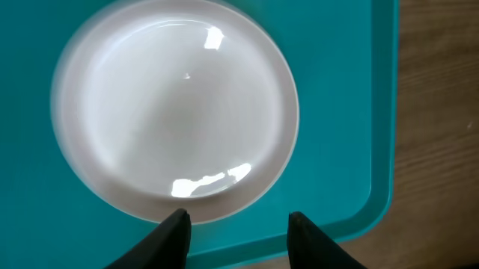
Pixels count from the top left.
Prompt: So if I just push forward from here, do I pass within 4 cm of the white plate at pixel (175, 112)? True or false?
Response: false

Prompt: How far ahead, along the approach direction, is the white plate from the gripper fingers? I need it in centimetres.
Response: 12.4 cm

